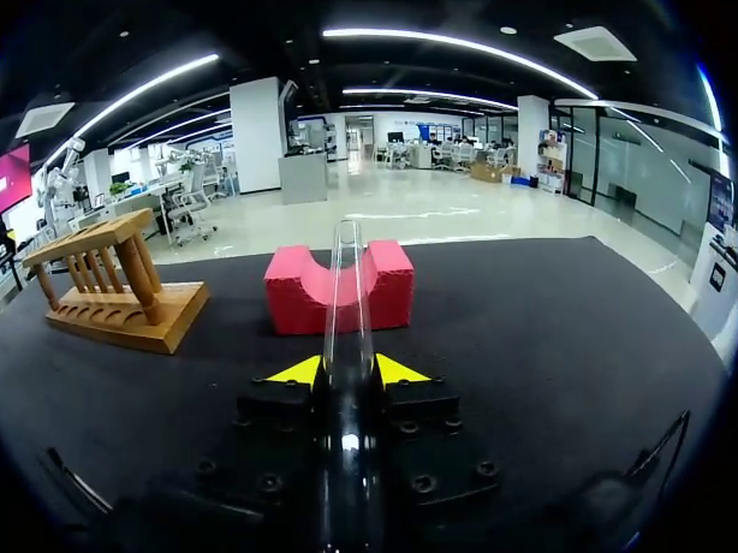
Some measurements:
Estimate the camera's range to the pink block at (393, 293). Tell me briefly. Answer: 134 millimetres.
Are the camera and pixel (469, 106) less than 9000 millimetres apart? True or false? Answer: true
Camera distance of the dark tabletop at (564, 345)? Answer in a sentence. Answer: It's about 121 millimetres away.
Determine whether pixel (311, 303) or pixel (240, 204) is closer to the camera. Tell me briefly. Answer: Pixel (311, 303), I think.
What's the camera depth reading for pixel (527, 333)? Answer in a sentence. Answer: That's 135 millimetres.
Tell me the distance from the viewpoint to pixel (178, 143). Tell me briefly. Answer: Somewhere near 4254 millimetres.
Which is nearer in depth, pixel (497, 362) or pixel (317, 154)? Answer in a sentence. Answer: I'd say pixel (497, 362).
